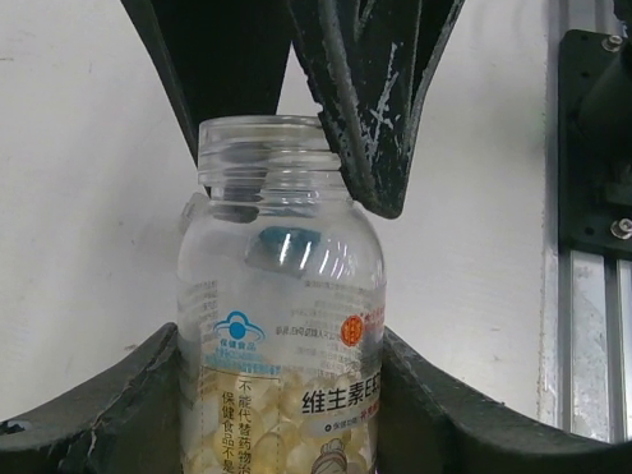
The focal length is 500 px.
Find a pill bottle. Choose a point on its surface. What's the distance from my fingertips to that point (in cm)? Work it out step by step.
Where the fingertips would meet: pixel (281, 335), depth ≈ 14.9 cm
Pill bottle: pixel (282, 272), depth ≈ 10.2 cm
Forward = object depth - fingertip depth = 10.2 - 14.9 = -4.7 cm
Right of the fingertips ≈ 0.0 cm
Down from the fingertips ≈ -1.8 cm
Total distance = √(forward² + right² + down²) = √((-4.7)² + 0.0² + (-1.8)²) = 5.0 cm
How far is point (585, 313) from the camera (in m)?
0.309
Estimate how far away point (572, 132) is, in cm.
35.3
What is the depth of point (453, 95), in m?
0.377
